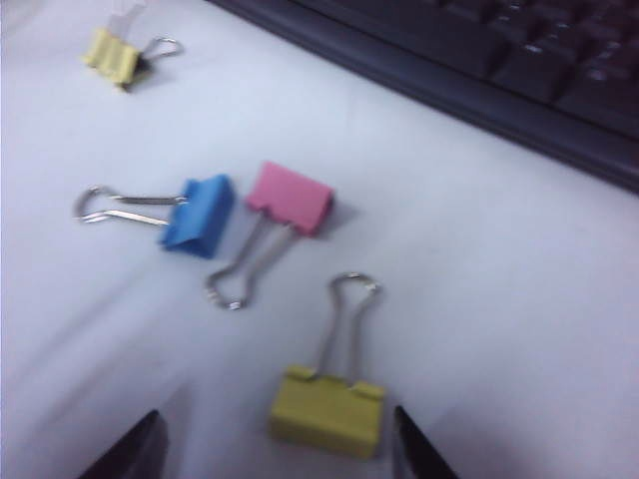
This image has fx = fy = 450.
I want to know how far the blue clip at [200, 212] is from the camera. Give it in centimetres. Roughly 13.8 centimetres from the viewpoint.
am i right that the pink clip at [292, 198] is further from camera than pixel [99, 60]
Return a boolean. false
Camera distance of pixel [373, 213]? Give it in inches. 6.0 inches or so.
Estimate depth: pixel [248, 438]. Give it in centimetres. Estimated at 11.1 centimetres.
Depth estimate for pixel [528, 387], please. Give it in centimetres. Its depth is about 12.0 centimetres.
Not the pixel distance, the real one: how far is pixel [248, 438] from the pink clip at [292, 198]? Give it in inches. roughly 2.8 inches
